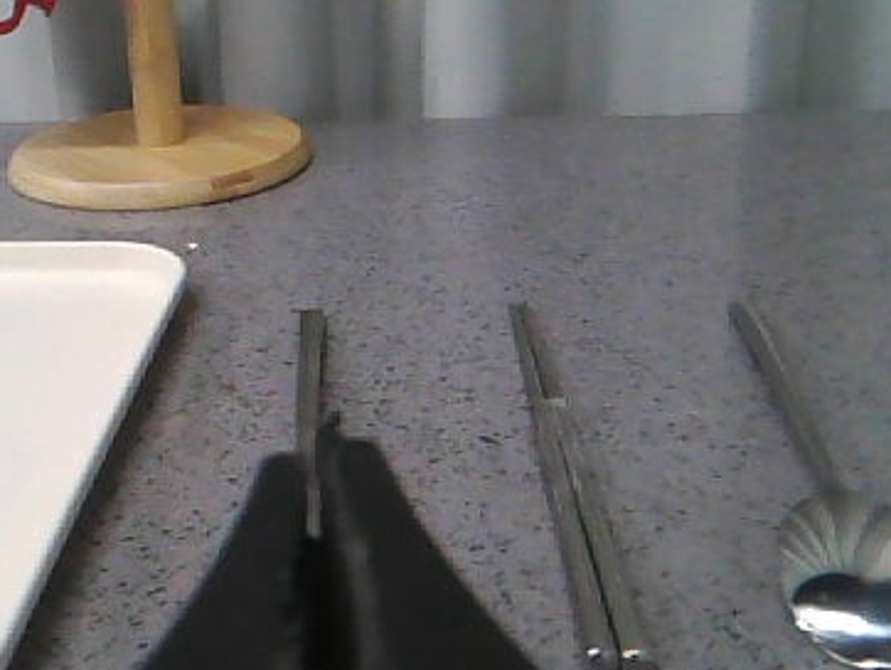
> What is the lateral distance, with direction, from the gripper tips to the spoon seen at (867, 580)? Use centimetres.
12.6 right
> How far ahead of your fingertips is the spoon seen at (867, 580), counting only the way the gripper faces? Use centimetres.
13.5
